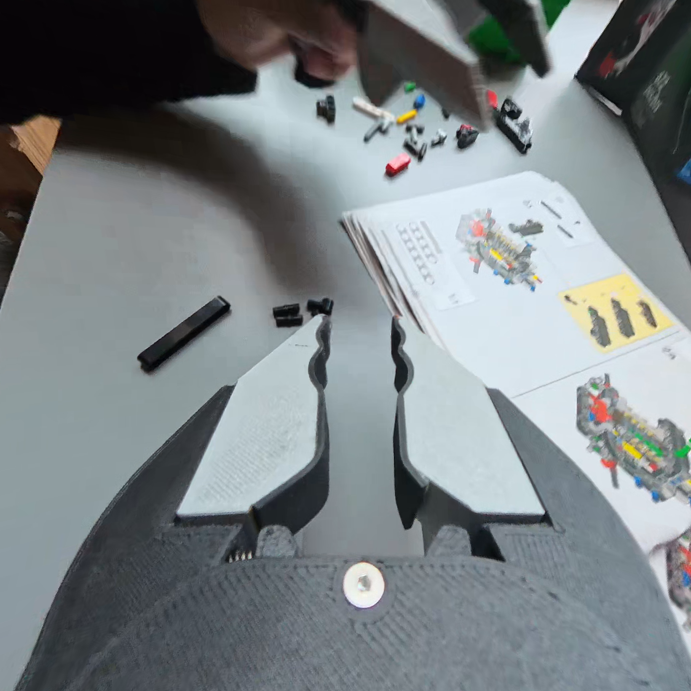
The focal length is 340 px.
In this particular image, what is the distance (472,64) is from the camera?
0.134 m

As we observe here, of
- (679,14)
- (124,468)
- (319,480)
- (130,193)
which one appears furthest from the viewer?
(679,14)

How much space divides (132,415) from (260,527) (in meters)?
0.144

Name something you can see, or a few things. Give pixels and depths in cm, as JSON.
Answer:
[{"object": "grey table", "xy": [132, 231], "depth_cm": 21.9}, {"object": "booklet", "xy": [526, 297], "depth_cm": 23.5}, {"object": "long black beam", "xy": [182, 335], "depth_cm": 19.0}]

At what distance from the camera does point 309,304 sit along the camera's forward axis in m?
0.210

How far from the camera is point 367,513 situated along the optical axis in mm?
170

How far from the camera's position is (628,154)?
0.334 meters

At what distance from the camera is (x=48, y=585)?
0.473ft

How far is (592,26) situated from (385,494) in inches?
25.30

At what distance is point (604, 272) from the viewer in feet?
0.841

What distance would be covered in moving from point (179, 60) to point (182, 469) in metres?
0.258

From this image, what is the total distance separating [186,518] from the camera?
6.4 centimetres

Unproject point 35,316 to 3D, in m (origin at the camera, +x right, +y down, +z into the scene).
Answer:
(-0.164, -0.015, 0.190)

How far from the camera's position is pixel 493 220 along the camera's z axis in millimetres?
265

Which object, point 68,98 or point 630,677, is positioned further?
point 68,98

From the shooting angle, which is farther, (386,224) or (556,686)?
(386,224)

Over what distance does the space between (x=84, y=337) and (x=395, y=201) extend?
0.220 m

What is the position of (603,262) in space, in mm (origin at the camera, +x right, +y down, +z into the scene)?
(206, -66, 261)
